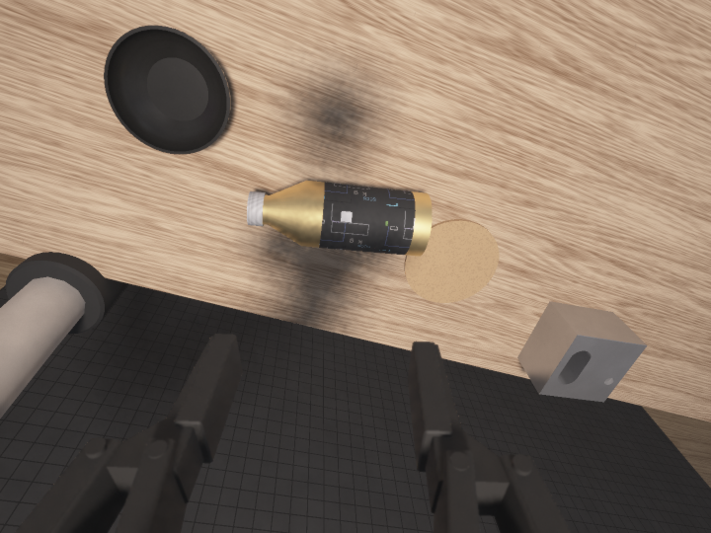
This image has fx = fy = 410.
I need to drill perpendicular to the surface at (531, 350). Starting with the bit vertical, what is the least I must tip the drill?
90 deg
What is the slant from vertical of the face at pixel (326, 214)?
65 deg
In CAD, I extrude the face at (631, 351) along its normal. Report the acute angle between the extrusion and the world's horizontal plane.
90 deg
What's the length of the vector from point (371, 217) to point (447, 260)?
127 millimeters
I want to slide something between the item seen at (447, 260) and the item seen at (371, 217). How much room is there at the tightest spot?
10 millimeters
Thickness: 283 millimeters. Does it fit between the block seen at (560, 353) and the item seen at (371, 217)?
nope
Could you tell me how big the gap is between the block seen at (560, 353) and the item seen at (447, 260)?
86 millimeters
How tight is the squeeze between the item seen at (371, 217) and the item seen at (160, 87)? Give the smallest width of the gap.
48 millimeters
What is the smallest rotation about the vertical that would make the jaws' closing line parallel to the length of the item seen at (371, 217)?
6 deg
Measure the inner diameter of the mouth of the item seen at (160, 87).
87 millimeters
